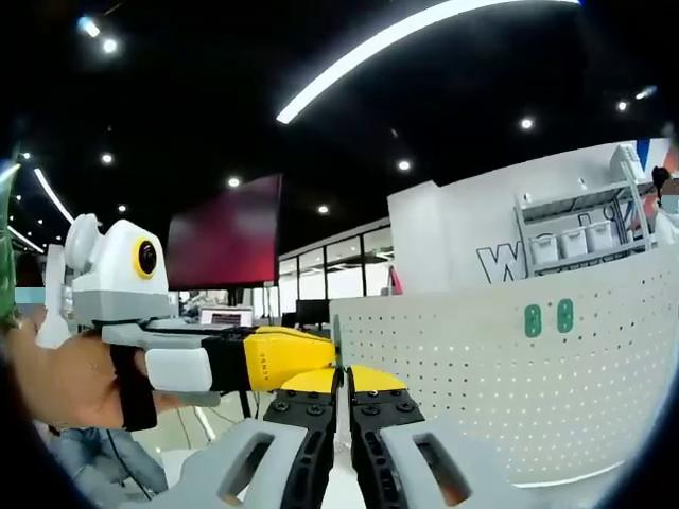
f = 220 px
Which of the spot at [508, 350] or the spot at [413, 89] is the shorter distance from the camera?
the spot at [508, 350]
Which of the board located at [477, 391] or the spot at [267, 122] is the shorter distance from the camera?
the board located at [477, 391]
Which of the spot at [361, 261] or the spot at [519, 192] is the shorter distance from the camera?
the spot at [519, 192]
Which of the spot at [396, 229] or the spot at [476, 378] is the shorter distance from the camera?
the spot at [476, 378]
